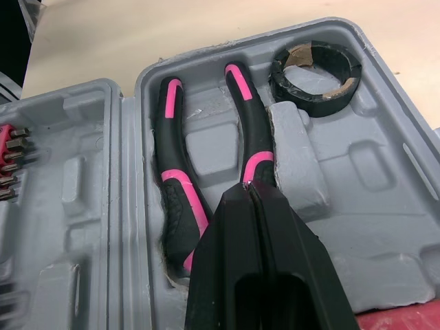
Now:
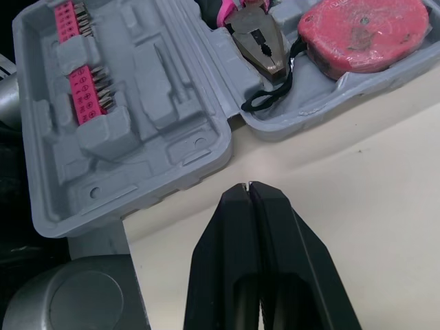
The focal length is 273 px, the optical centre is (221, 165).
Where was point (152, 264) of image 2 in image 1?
out of view
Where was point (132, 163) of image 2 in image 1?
out of view
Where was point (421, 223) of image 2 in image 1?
out of view
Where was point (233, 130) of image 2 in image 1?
out of view
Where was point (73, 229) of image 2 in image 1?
out of view
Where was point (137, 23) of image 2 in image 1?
[78, 198]
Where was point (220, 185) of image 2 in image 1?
out of view
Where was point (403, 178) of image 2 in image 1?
out of view
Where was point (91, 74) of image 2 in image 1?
out of view
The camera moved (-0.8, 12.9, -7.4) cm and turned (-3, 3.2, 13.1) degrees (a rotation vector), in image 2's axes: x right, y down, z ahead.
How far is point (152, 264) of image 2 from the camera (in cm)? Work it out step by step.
Match in image 1: out of view, so can't triangulate
Depth ≈ 14.2 cm
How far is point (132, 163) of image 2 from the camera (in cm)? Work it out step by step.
Match in image 1: out of view, so can't triangulate
Depth ≈ 16.0 cm
